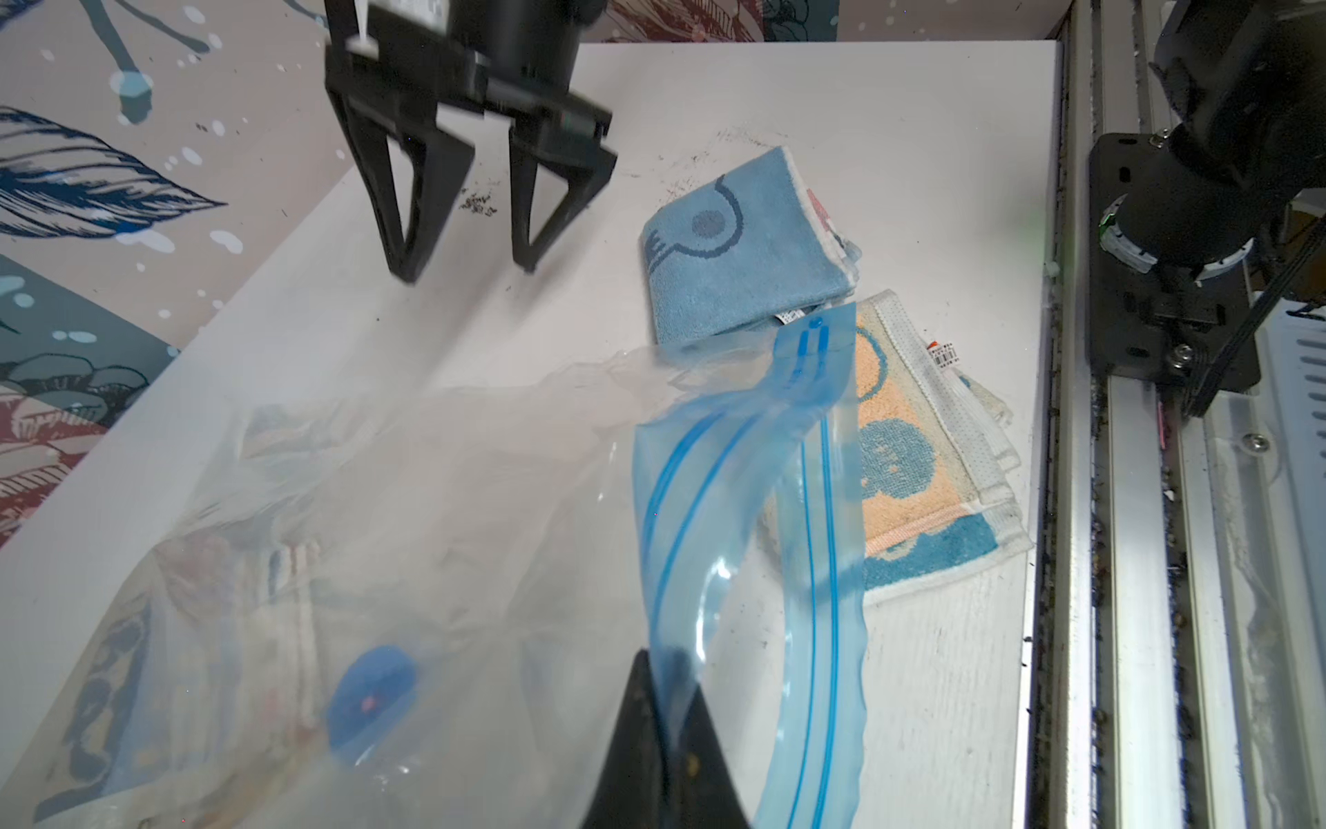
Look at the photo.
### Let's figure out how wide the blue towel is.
approx. 5.6 inches

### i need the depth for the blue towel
approx. 13.4 inches

